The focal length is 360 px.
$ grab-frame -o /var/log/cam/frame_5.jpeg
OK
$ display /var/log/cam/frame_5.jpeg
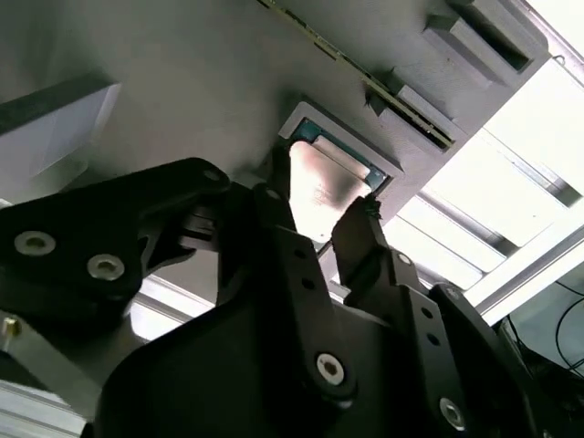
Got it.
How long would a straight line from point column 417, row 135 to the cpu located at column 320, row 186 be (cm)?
4.6
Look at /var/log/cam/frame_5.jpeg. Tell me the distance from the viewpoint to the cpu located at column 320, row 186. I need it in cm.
16.3
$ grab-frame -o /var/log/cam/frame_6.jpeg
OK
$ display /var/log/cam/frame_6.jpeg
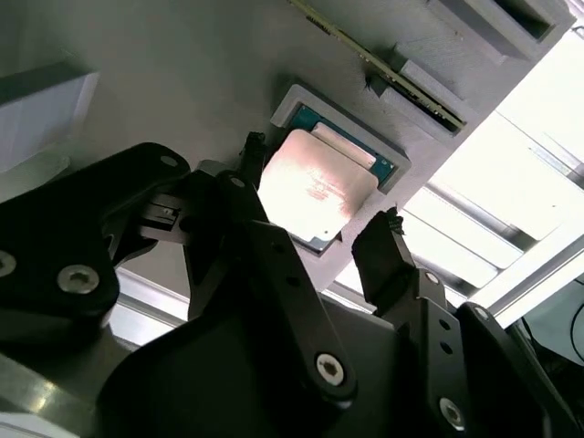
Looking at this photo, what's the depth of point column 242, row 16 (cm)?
13.2
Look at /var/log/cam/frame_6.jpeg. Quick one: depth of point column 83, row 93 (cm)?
14.4
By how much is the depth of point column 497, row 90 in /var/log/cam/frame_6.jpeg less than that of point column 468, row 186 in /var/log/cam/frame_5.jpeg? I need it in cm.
4.2
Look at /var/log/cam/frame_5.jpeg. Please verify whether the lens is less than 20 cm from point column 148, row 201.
yep
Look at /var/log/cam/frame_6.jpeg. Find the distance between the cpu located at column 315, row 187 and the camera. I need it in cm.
15.1
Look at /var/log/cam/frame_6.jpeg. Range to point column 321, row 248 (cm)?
17.1
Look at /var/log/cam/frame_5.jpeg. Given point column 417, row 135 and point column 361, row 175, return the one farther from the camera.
point column 361, row 175
